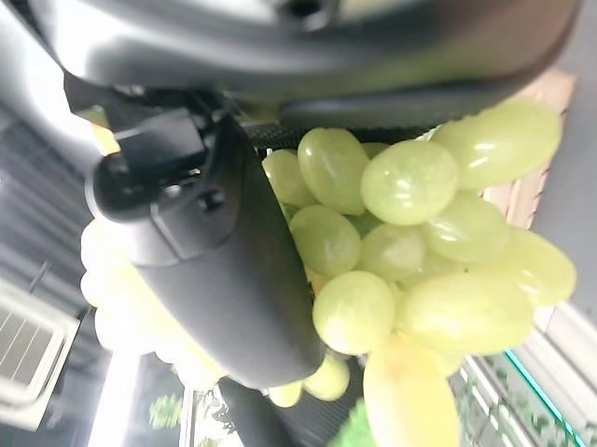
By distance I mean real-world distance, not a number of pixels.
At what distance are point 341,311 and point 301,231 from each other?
25 millimetres

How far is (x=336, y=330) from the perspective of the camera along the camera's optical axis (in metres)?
0.077

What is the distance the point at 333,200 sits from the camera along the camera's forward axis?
0.084 meters

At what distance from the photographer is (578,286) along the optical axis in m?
0.612

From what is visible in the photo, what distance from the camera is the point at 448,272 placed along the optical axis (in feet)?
0.278

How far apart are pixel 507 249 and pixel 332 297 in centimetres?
5.5

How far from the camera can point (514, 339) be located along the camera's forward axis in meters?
0.073

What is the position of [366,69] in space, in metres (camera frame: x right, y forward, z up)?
(0.011, 0.044, 0.026)

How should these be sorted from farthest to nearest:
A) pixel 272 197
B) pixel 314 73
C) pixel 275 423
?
pixel 275 423 → pixel 272 197 → pixel 314 73

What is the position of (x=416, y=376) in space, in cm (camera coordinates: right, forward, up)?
(3.3, 7.7, -4.0)

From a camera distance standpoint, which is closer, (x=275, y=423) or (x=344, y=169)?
(x=344, y=169)

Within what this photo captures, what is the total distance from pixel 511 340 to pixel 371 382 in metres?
0.039

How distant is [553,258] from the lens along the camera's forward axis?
0.273 ft

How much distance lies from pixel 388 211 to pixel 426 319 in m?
0.032

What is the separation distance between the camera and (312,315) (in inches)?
3.42

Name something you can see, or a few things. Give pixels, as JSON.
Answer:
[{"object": "fruit", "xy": [410, 251]}]

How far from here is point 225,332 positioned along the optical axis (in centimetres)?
6.9

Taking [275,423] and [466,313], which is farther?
[275,423]
